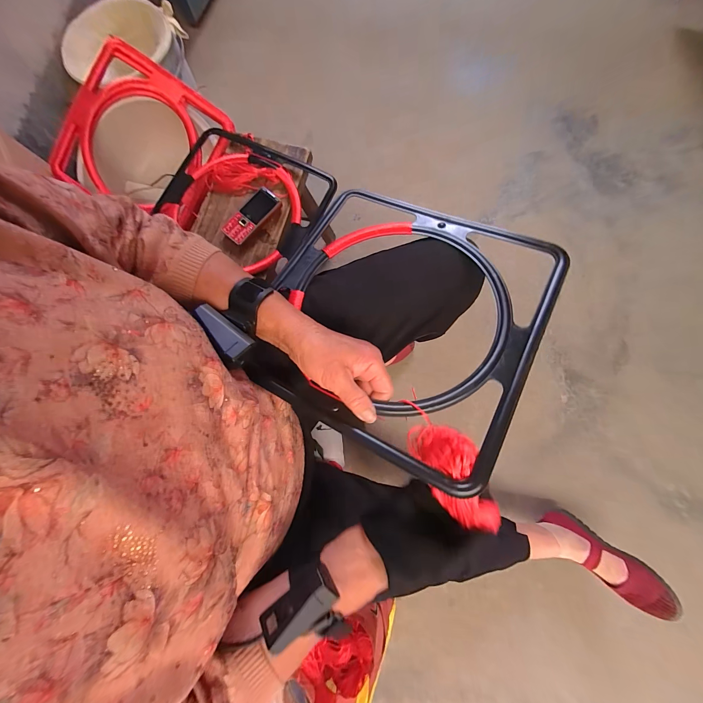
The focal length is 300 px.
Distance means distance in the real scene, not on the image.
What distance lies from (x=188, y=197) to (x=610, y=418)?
1.239 metres

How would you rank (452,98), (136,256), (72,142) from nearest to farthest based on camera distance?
(136,256)
(72,142)
(452,98)

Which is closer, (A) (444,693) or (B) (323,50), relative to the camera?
(A) (444,693)

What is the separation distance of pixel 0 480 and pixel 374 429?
0.794 m

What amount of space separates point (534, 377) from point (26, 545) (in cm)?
96.3

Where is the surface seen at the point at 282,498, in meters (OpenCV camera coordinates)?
(-0.073, 0.156, 0.316)

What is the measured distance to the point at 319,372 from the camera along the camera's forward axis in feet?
0.957

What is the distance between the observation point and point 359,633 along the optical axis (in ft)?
2.015

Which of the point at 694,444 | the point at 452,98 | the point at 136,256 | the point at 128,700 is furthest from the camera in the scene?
the point at 452,98

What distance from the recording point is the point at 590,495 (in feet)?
2.588

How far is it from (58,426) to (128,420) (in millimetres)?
35

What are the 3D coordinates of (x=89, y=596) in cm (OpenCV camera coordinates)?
(-13.5, 12.6, 15.3)

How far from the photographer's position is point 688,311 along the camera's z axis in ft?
2.938

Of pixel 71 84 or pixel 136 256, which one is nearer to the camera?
pixel 136 256

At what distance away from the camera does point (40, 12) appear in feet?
2.427

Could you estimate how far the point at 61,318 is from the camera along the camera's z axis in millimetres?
184

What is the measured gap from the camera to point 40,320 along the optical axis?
17.5cm

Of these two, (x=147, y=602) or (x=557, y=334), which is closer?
(x=147, y=602)

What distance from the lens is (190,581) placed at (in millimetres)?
193

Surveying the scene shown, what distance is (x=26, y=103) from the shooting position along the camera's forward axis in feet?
2.428

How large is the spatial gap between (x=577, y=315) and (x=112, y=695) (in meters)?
1.114

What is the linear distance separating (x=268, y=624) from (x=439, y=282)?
0.415 m

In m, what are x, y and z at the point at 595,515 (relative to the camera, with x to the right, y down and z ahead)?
(0.637, 0.430, 0.777)
